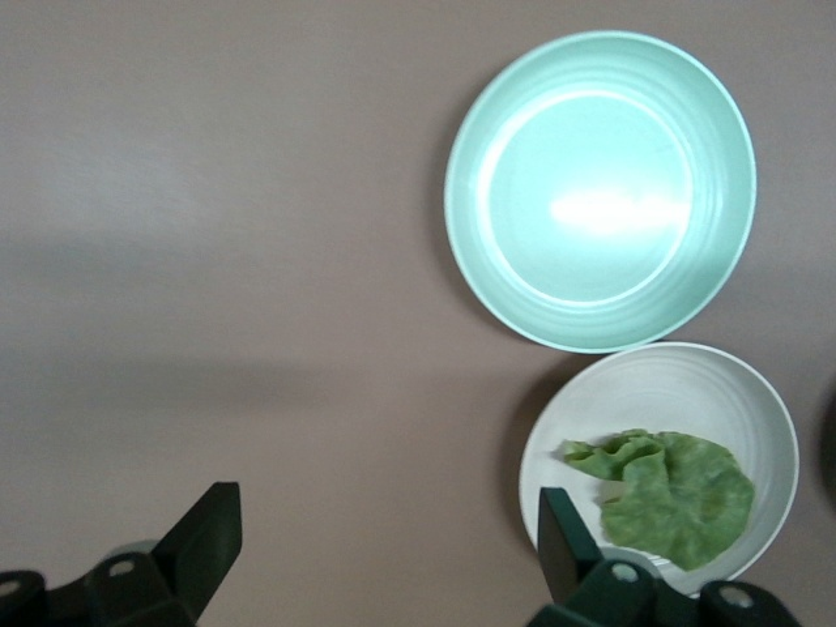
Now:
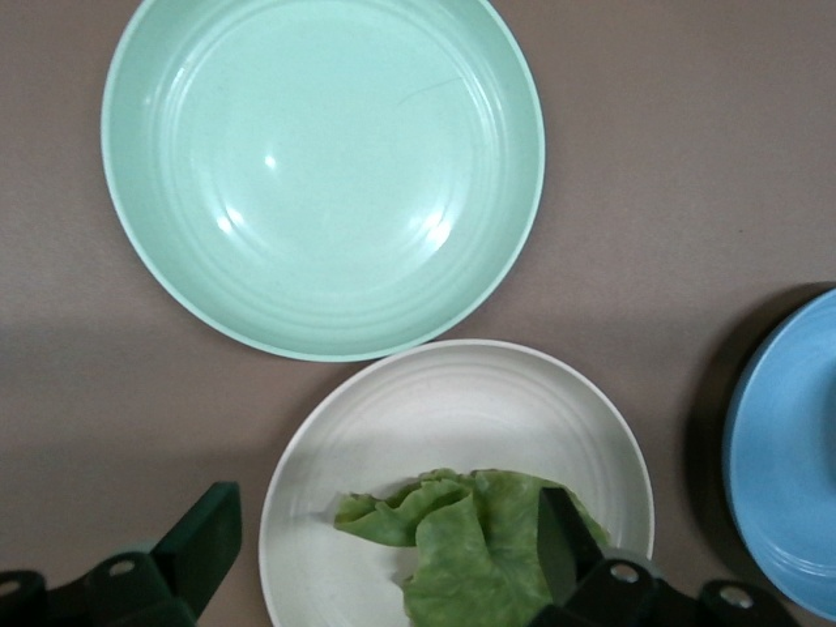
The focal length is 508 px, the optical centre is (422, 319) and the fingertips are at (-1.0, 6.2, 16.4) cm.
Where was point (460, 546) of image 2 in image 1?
[653, 483]
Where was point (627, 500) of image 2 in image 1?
[774, 462]
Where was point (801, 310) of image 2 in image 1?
out of view
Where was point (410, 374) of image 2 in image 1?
[625, 361]
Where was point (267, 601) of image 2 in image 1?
[523, 507]
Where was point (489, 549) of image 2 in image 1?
[669, 487]
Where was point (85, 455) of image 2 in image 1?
[401, 398]
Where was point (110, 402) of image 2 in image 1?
[418, 364]
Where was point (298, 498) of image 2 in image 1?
[539, 441]
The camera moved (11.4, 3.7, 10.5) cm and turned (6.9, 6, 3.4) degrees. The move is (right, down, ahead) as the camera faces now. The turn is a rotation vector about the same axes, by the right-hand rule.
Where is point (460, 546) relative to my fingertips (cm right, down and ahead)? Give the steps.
In image 1: (653, 483)
Lens distortion: small
Corrected for the turn = (653, 483) rotated by (-6.9, -6, -3.4) degrees = (611, 532)
Disparity in x = 611 - 460 = 151 px
Pixels from centre = 611 - 422 = 189 px
Depth = (focal length × move right - pixels from centre × move ahead) / disparity = (508 × 11.4 - 189 × 10.5) / 151 = (5791.2 - 1984.5) / 151 = 3806.7 / 151 = 25.2 cm
Right of the camera = (x - centre x) × depth / focal length = (460 - 422) × 25.2 / 508 = 1.9 cm
Down from the camera = (y - centre y) × depth / focal length = (546 - 319) × 25.2 / 508 = 11.3 cm
From the fingertips = (right, down, depth) - fingertips = (1.9, 11.3, 25.2) - (-1.0, 6.2, 16.4) = (2.9, 5.1, 8.8) cm
Would the fingertips close on that exact spot? no
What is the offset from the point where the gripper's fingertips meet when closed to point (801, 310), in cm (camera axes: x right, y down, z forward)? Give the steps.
In image 1: out of view, so can't triangulate
Depth ≈ 26.7 cm
Right of the camera ≈ 20.2 cm
Down from the camera ≈ -0.5 cm
From the fingertips = (right, down, depth) - fingertips = (20.2, -0.5, 26.7) - (-1.0, 6.2, 16.4) = (21.2, -6.7, 10.3) cm
Would the fingertips close on that exact spot? no
